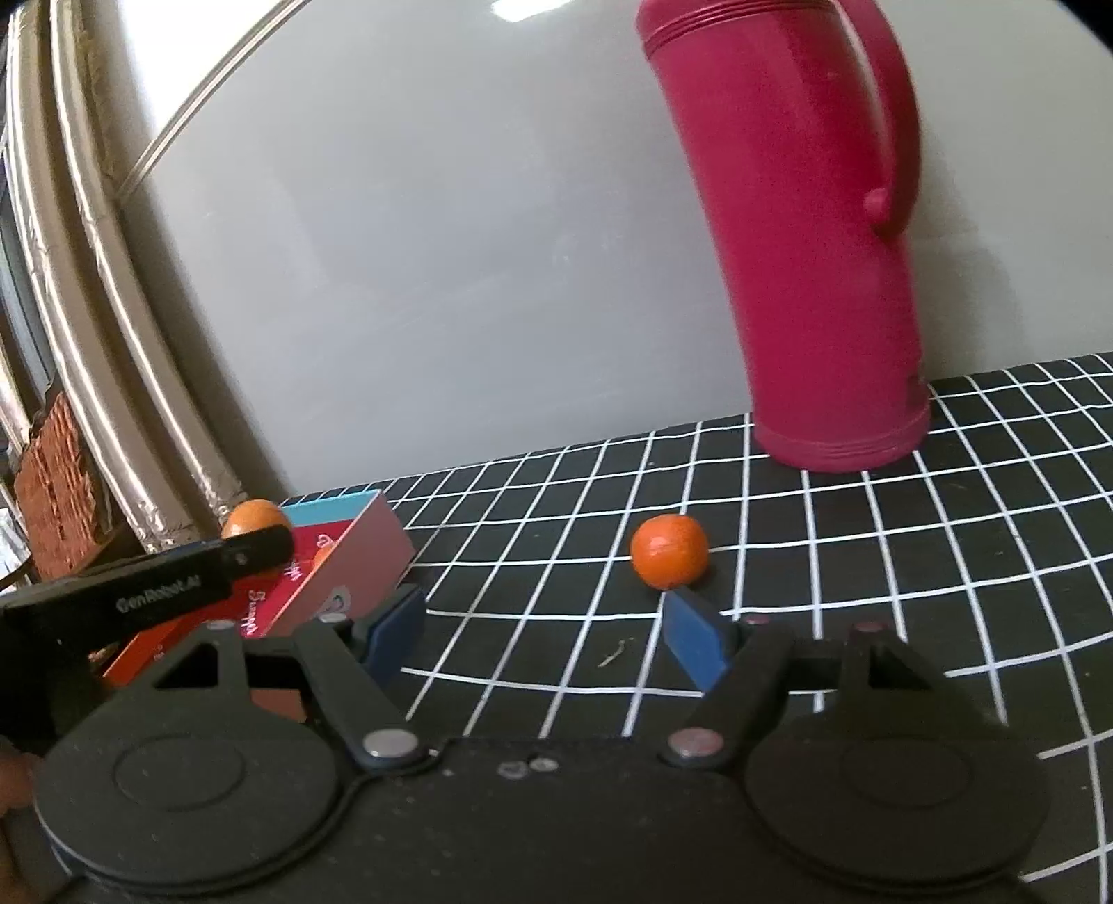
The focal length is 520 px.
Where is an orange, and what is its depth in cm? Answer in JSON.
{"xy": [670, 544], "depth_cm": 24.3}
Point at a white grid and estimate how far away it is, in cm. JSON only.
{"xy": [813, 613], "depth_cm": 20.6}
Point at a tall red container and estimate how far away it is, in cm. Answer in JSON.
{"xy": [805, 171], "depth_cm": 20.5}
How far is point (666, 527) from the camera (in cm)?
24.9
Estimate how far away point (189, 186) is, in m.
0.477
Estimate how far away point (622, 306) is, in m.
0.409
